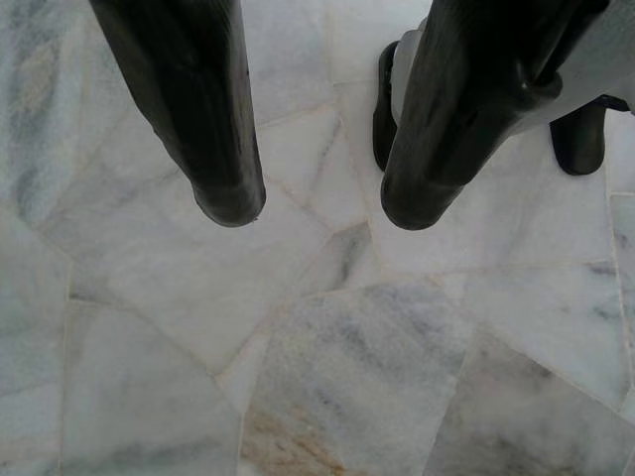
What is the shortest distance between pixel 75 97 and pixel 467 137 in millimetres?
708

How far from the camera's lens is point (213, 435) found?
0.660 metres

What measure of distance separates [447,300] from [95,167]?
0.600 m

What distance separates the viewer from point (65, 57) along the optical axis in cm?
60.0

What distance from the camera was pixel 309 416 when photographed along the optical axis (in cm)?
65.3

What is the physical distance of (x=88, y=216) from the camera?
2.064 ft

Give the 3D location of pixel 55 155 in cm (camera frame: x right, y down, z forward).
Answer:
(-42.5, -12.7, 62.0)

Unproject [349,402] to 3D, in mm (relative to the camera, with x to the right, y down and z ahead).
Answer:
(47, 277, 648)

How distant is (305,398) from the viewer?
0.650 m

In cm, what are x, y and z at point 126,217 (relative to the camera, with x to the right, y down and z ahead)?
(-31.3, -2.8, 62.8)

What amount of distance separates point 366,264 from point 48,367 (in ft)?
1.849

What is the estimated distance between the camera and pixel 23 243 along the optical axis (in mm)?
637

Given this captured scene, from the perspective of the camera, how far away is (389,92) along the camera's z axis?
1.874ft

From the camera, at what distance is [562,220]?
60.8 cm

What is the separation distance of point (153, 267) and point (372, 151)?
1.298 ft

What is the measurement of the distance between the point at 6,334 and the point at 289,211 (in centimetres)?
52.2

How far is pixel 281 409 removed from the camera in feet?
2.141

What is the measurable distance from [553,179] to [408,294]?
0.929ft
